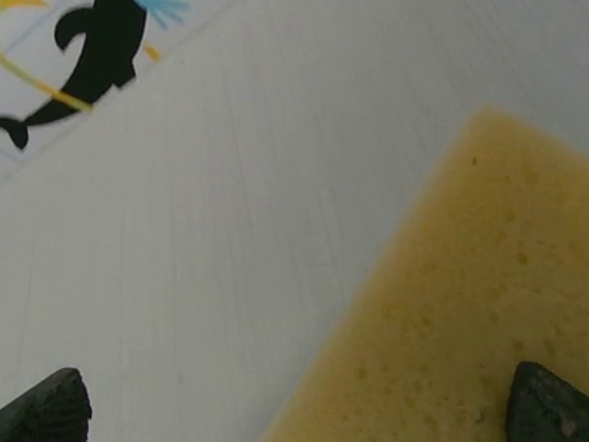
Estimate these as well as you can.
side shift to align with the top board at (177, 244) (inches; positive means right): -1.6
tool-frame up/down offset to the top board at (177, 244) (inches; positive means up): -1.2
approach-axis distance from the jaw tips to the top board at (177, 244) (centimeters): 9.5
